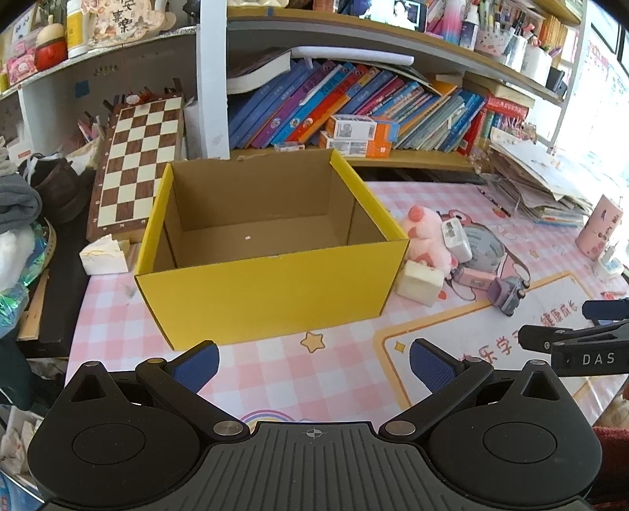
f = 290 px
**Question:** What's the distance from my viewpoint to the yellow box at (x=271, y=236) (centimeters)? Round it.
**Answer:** 42

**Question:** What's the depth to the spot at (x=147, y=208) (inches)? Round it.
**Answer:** 14

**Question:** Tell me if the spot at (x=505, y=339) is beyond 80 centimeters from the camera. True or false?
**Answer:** false

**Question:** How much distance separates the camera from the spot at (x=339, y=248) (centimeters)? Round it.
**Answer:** 24

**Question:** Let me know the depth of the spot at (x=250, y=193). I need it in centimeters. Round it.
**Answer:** 40

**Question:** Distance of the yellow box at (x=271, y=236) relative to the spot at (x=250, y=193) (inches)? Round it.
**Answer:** 3

